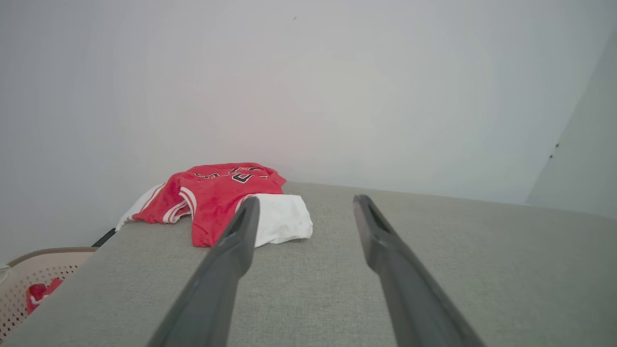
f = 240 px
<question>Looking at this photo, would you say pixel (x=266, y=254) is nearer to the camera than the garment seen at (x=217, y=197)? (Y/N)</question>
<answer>Y</answer>
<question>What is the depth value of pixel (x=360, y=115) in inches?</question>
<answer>24.7</answer>
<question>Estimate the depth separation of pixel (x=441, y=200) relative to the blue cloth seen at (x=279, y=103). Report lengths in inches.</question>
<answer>not in this picture</answer>
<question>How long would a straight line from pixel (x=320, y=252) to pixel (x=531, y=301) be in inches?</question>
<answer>10.5</answer>
